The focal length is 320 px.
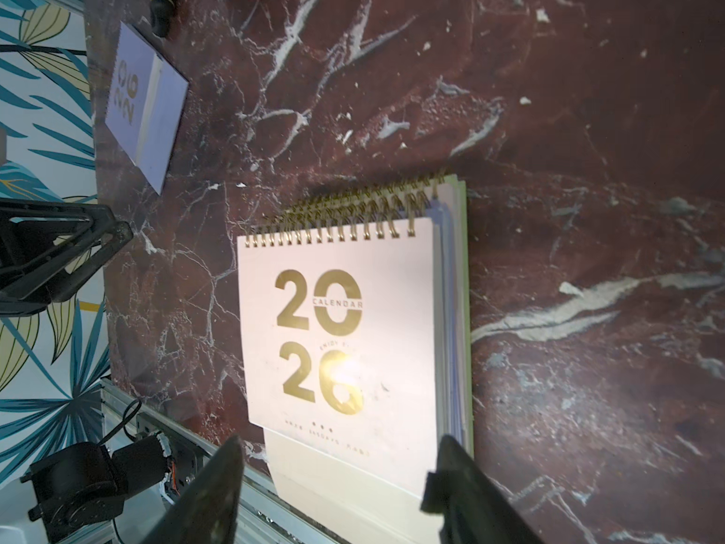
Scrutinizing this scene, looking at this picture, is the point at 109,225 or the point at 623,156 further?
the point at 109,225

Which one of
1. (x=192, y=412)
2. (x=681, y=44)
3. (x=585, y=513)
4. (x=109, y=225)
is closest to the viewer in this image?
(x=681, y=44)

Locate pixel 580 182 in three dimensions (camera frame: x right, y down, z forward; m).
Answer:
(0.114, -0.044, 0.176)

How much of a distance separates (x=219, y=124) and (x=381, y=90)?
21.3cm

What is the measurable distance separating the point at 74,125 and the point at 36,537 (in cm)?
66.3

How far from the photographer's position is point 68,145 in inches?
23.23

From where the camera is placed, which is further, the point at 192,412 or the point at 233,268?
the point at 192,412

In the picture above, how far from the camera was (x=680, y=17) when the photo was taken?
153 millimetres

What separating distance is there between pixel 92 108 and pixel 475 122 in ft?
2.399

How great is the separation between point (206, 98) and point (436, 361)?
1.238 feet

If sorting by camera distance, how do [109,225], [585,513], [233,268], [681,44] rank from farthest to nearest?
1. [233,268]
2. [109,225]
3. [585,513]
4. [681,44]

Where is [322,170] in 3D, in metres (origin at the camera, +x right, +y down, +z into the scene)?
(-0.035, -0.081, 0.269)

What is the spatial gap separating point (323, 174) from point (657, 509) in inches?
10.97

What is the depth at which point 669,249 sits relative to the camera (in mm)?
160

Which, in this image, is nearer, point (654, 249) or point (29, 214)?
point (654, 249)

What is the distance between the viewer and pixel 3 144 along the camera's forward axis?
0.234 meters

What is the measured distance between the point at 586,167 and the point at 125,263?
642 millimetres

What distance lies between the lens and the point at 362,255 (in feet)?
0.572

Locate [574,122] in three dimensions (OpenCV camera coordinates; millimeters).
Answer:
(111, -73, 176)

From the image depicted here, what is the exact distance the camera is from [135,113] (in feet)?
1.423

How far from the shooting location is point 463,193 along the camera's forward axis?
203mm

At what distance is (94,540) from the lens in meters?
0.620

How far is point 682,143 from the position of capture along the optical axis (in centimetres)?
15.6
